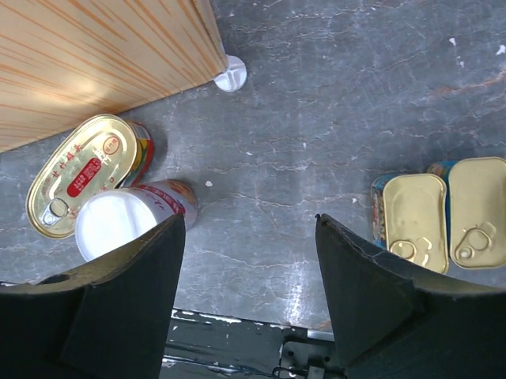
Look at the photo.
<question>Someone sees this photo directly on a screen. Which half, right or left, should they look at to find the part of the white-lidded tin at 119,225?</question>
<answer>left</answer>
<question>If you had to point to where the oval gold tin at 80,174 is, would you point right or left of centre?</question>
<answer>left</answer>
